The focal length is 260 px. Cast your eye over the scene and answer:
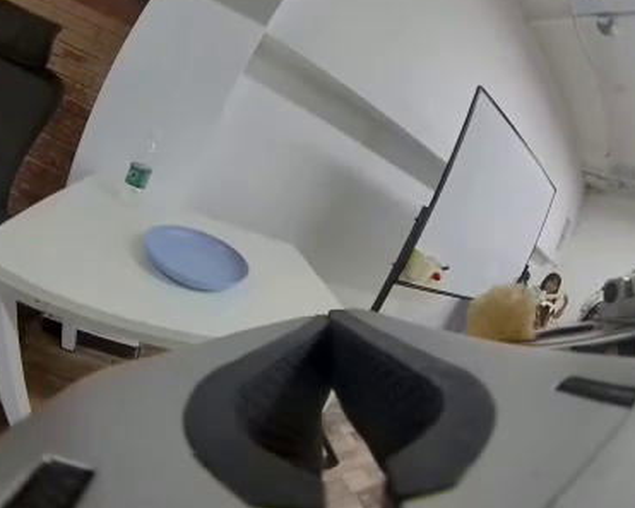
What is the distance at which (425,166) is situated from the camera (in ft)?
4.692

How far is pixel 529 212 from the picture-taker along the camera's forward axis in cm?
132.5

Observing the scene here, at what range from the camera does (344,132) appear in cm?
112.4

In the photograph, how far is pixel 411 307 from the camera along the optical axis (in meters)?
1.893

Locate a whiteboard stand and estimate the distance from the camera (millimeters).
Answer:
(483, 202), 1093 millimeters

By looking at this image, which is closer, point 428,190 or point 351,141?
point 351,141

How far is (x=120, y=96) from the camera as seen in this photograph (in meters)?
0.599

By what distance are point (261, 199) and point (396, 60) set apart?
95.9 cm

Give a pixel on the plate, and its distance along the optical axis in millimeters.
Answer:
(195, 260), 641 millimeters

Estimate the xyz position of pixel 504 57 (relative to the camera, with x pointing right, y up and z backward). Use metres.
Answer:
(1.411, 1.349, -1.282)

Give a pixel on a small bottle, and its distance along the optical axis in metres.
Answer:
[136, 171], 0.661 metres

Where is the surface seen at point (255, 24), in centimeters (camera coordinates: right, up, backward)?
(-22.0, 78.9, -65.6)

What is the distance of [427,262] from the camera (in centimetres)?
106.2

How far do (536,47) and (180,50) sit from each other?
2841 mm

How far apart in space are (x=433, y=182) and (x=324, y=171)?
794 millimetres

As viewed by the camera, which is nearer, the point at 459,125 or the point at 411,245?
the point at 411,245

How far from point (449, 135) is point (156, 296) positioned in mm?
1590

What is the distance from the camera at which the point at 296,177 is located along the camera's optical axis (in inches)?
43.75

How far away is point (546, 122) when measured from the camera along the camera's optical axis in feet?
5.905

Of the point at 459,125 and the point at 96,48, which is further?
the point at 459,125
